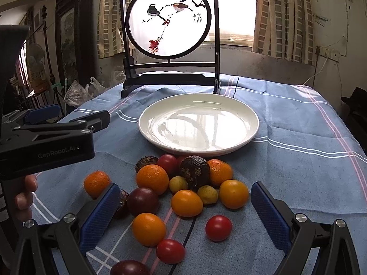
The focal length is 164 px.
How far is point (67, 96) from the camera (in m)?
0.98
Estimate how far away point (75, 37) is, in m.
1.10
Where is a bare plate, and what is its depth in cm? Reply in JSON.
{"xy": [251, 121], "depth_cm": 33.3}
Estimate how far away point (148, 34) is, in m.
0.48
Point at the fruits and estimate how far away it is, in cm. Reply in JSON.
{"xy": [185, 193], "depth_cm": 18.9}
